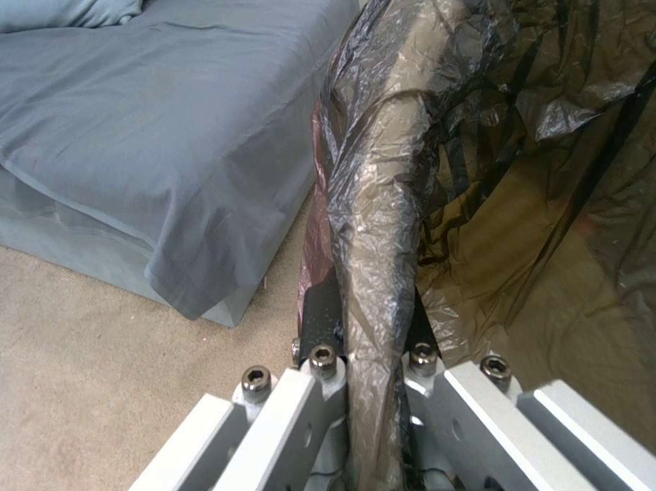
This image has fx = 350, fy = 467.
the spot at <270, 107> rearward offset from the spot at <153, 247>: 8.1 centimetres
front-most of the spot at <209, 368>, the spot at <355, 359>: the spot at <355, 359>
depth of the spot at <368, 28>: 13.9 centimetres
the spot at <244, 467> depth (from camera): 7.1 centimetres
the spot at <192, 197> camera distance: 44.2 centimetres
